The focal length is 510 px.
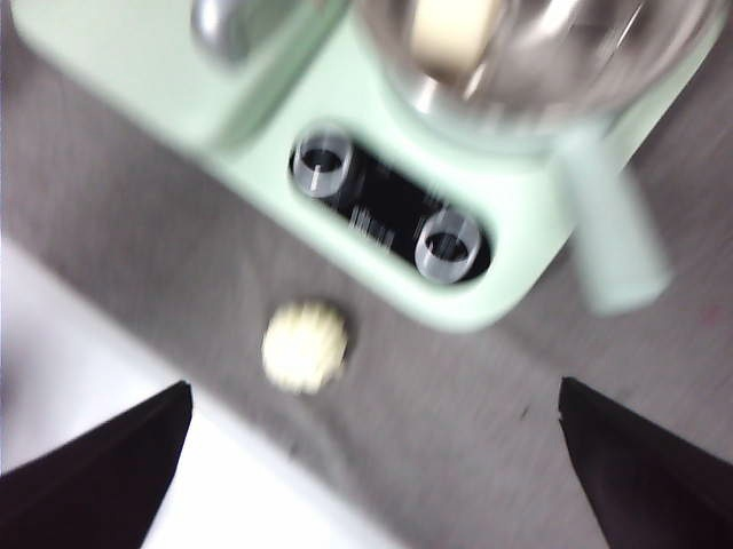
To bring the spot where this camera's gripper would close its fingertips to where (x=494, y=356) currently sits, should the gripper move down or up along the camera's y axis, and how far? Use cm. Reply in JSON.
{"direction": "down", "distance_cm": 2.5}

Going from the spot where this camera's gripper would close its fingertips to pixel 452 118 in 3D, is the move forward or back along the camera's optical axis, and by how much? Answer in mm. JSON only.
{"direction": "forward", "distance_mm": 103}

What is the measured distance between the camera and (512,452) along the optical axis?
33.7cm

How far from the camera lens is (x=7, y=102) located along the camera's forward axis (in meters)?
0.393

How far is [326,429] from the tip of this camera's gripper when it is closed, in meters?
0.247

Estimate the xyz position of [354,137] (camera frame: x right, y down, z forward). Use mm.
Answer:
(-12, -79, 300)

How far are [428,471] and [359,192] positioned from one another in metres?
0.191

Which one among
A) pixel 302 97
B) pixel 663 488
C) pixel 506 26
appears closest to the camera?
pixel 663 488

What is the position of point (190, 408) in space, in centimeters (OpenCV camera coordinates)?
(-4.5, 3.3, 12.5)

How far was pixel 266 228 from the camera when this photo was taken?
36.3 centimetres

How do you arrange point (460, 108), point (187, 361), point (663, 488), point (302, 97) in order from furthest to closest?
point (187, 361) > point (302, 97) > point (460, 108) > point (663, 488)

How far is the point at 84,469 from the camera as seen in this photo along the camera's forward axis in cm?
8.4

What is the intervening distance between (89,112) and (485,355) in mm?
334

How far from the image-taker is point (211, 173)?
0.369 meters

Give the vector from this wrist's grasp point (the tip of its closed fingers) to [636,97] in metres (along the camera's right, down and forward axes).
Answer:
(0.102, -0.099, 0.081)

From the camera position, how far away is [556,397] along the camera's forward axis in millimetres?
334

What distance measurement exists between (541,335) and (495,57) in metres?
0.174

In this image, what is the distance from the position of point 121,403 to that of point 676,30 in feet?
1.301

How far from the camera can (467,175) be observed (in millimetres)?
290

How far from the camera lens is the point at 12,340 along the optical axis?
15.32 inches

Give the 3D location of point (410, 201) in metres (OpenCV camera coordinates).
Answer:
(0.020, -0.041, 0.293)

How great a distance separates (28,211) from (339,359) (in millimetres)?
262

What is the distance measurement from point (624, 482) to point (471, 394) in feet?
0.825

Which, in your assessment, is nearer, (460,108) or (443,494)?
(460,108)

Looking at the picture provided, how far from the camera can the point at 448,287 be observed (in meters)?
0.290

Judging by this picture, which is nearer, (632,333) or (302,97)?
(302,97)
